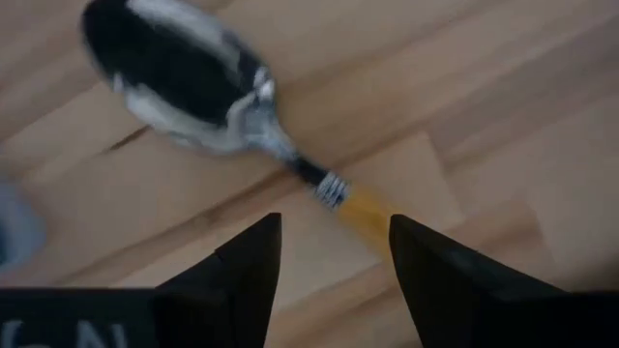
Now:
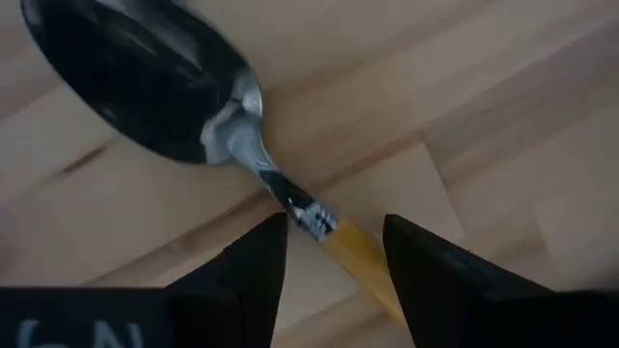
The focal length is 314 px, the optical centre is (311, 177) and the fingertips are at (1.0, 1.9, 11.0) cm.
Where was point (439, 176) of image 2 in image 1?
[440, 164]
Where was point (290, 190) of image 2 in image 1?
[307, 169]
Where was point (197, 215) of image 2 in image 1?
[221, 192]
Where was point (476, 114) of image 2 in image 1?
[475, 106]
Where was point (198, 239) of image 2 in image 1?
[221, 213]
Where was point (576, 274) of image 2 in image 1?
[571, 262]
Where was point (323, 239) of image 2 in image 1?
[337, 209]
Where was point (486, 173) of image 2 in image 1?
[484, 162]
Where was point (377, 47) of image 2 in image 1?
[382, 47]
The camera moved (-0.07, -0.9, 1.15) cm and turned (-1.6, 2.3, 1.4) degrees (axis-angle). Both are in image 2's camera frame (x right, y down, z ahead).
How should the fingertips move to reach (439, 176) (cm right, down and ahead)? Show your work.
Match in image 1: (440, 164)
Lens distortion: small
Corrected for the turn = (440, 164) rotated by (1.6, -2.3, -1.4) degrees = (425, 153)
Parallax in y = 153 - 176 = -23 px
Pixels from centre = 153 - 177 = -24 px
Depth = (focal length × move down - pixels from centre × move ahead) / parallax = (314 × (-0.9) - (-24) × 1.15) / (-23) = (-282.6 - (-27.6)) / (-23) = -255 / (-23) = 11.1 cm
Right of the camera = (x - centre x) × depth / focal length = (439 - 311) × 11.1 / 314 = 4.5 cm
Down from the camera = (y - centre y) × depth / focal length = (176 - 177) × 11.1 / 314 = 0.0 cm
Offset = (right, down, depth) - fingertips = (4.5, 0.0, 11.1) - (1.0, 1.9, 11.0) = (3.5, -1.9, 0.1) cm
Is that point where the fingertips would close? maybe
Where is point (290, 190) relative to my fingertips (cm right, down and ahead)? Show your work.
Match in image 1: (307, 169)
Lens distortion: small
Corrected for the turn = (307, 169) rotated by (1.6, -2.3, -1.4) degrees = (294, 160)
Parallax in y = 160 - 190 = -30 px
Pixels from centre = 160 - 177 = -17 px
Depth = (focal length × move down - pixels from centre × move ahead) / parallax = (314 × (-0.9) - (-17) × 1.15) / (-30) = (-282.6 - (-19.55)) / (-30) = -263.05 / (-30) = 8.8 cm
Right of the camera = (x - centre x) × depth / focal length = (290 - 311) × 8.8 / 314 = -0.6 cm
Down from the camera = (y - centre y) × depth / focal length = (190 - 177) × 8.8 / 314 = 0.4 cm
Offset = (right, down, depth) - fingertips = (-0.6, 0.4, 8.8) - (1.0, 1.9, 11.0) = (-1.6, -1.5, -2.2) cm
Is that point where the fingertips would close? no
